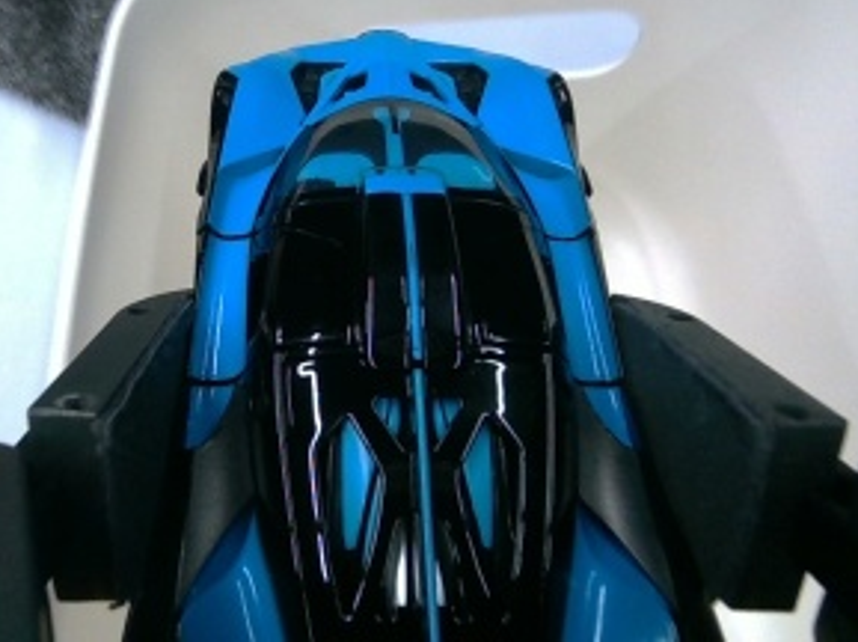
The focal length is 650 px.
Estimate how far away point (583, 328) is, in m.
0.09
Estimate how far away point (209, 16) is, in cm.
15.8
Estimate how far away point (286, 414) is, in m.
0.08
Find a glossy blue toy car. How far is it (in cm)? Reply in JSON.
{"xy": [408, 402], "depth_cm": 7.8}
